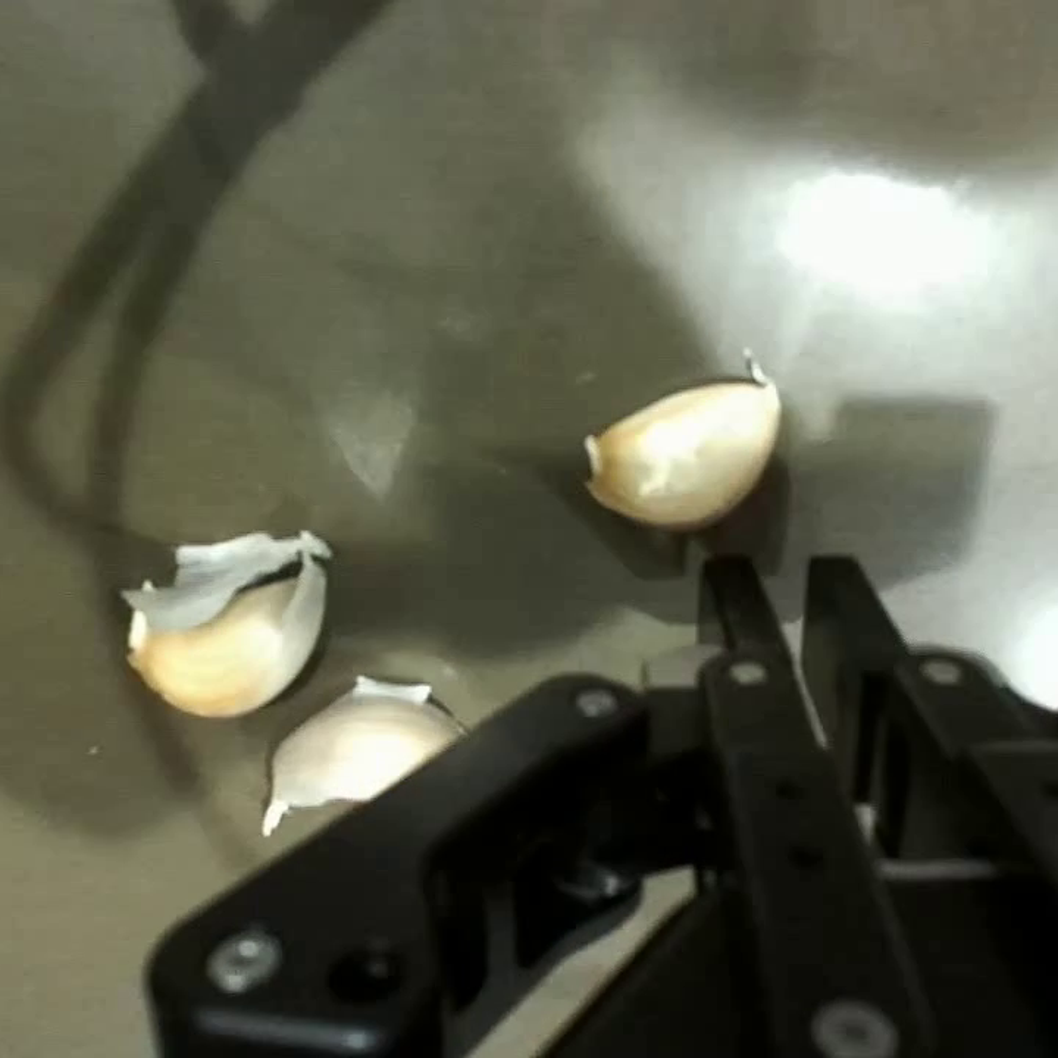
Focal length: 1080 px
Q: I'm curious how wide the clove is. A rough figure will do.
A: About 2 cm.
Q: I'd like the distance from the camera to the clove. A rough figure will do.
A: About 16 cm.
Q: how long is the clove actually, not in the image
A rough figure will do.
A: About 3 cm.
